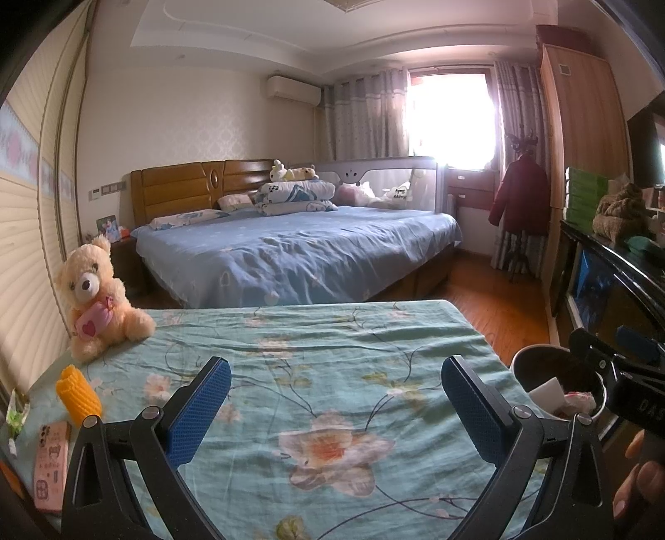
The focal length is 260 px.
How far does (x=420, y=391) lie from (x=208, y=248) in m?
0.70

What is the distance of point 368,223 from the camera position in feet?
3.64

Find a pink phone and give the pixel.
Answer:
(52, 465)

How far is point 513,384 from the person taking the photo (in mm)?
263

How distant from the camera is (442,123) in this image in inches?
85.18

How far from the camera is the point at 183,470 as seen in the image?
168 millimetres

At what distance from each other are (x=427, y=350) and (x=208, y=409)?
1.074 ft

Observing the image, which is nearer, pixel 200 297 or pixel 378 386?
pixel 378 386

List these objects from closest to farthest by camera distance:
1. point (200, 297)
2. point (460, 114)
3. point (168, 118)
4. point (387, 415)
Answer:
point (387, 415) < point (200, 297) < point (168, 118) < point (460, 114)

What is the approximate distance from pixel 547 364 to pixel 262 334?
52.4cm

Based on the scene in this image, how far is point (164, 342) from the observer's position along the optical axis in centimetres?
37.0

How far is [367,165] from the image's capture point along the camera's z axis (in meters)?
2.09

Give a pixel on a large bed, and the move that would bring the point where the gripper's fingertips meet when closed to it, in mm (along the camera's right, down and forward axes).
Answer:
[298, 245], offset (-107, -150, 582)

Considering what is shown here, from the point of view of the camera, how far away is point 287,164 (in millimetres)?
2813

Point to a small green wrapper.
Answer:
(17,411)

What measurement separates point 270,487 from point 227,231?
1165 mm

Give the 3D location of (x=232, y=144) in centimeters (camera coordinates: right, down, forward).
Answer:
(-107.8, -146.3, 220.5)

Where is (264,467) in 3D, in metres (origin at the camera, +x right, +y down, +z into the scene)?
(-0.067, 0.169, 0.190)

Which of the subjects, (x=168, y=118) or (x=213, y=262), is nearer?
(x=213, y=262)

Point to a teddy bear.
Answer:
(97,299)

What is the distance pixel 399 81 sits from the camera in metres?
2.12
